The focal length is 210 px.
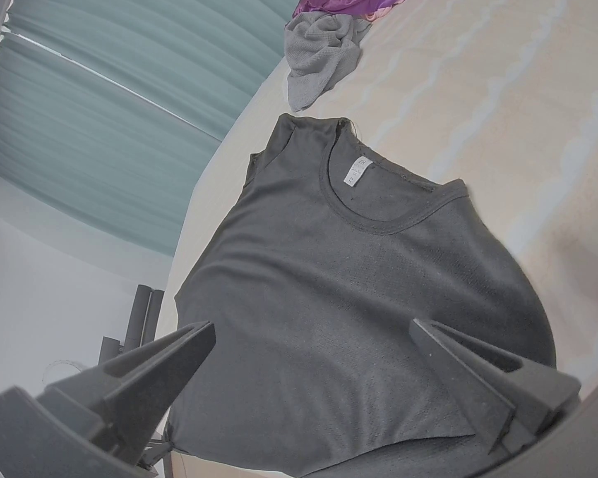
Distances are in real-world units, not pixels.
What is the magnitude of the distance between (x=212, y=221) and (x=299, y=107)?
0.40 meters

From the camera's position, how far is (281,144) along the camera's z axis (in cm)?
36.4

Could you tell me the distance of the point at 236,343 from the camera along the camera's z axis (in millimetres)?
257

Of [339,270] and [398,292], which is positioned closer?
[398,292]

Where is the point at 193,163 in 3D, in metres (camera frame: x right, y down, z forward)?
(-0.900, -0.628, 1.649)

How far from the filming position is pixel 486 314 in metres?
0.09

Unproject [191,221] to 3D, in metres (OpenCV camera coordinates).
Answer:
(-0.511, -0.078, 0.957)

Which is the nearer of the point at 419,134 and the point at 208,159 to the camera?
the point at 419,134

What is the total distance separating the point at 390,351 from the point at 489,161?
14.0 cm

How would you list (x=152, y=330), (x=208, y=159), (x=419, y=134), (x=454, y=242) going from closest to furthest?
(x=454, y=242)
(x=419, y=134)
(x=208, y=159)
(x=152, y=330)

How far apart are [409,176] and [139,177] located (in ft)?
7.17

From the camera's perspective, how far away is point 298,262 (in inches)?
8.63

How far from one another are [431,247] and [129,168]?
7.261ft

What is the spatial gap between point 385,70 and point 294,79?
7.88 inches

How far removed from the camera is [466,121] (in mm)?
123

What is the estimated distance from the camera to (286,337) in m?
0.20

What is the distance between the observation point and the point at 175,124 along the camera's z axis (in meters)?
1.37

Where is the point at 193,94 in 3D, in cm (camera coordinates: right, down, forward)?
(-76.9, -101.0, 123.4)

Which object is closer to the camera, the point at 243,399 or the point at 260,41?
the point at 243,399

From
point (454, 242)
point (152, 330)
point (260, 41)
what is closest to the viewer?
point (454, 242)

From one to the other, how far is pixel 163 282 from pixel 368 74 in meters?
2.73

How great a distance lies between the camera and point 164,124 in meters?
1.35

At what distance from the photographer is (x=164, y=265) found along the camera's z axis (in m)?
2.36
